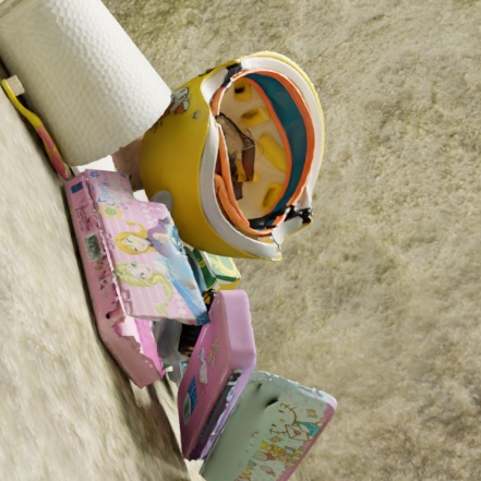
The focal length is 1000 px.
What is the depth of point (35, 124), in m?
0.947
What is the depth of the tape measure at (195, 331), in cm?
96.4
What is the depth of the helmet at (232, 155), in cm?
108.9
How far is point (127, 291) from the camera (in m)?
0.867
